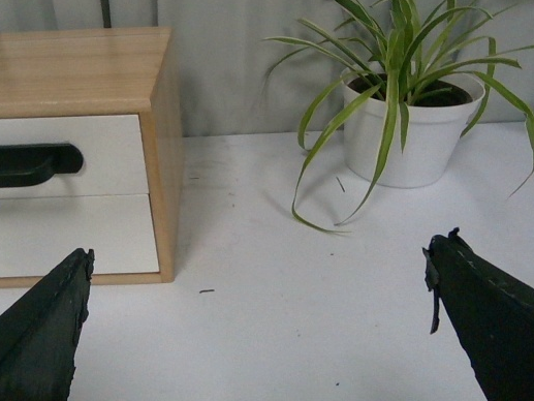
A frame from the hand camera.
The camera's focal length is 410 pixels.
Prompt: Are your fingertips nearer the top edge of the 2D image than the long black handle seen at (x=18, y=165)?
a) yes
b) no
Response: b)

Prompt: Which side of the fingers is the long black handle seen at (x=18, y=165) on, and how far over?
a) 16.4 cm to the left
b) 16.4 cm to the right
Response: a)

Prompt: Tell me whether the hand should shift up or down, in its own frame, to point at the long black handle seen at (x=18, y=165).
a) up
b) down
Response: b)

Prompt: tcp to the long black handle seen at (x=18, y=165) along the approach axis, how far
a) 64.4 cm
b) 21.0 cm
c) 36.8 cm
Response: b)

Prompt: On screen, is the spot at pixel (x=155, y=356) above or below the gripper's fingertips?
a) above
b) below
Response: b)

